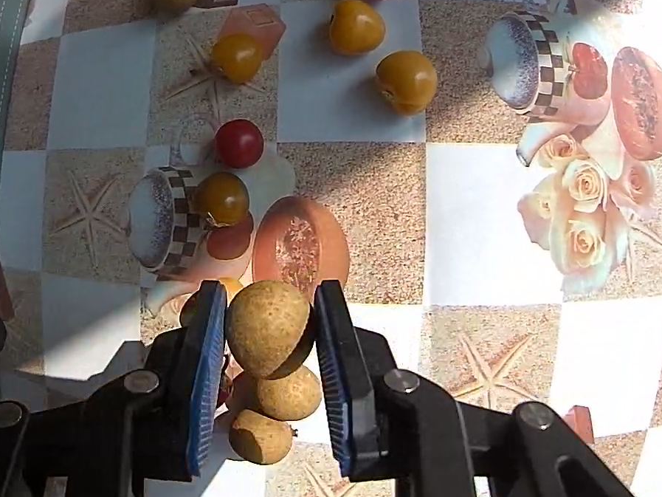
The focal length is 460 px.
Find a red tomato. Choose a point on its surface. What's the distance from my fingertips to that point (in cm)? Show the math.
Where the fingertips would meet: at (271, 306), depth ≈ 12.9 cm
Red tomato: at (240, 142), depth ≈ 18.2 cm
Ahead = object depth - fingertip depth = 18.2 - 12.9 = 5.3 cm
Right of the fingertips ≈ -1.2 cm
Down from the fingertips ≈ -5.2 cm
Total distance = sqrt(ahead^2 + right^2 + down^2) = sqrt(5.3^2 + (-1.2)^2 + (-5.2)^2) = 7.5 cm
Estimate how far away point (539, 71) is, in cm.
16.9
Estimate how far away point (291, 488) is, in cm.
17.7
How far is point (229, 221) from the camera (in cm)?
18.2
